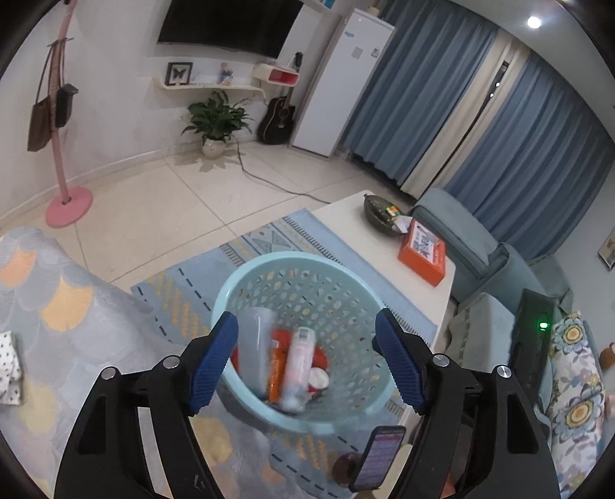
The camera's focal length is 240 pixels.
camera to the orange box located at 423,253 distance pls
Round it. Around 0.91 m
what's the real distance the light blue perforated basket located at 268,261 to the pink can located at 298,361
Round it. Around 0.19 m
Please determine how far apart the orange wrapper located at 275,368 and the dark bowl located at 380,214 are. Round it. Around 0.79 m
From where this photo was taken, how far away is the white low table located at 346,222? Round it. Around 0.96 m
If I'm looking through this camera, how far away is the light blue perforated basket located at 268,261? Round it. Around 0.34 m
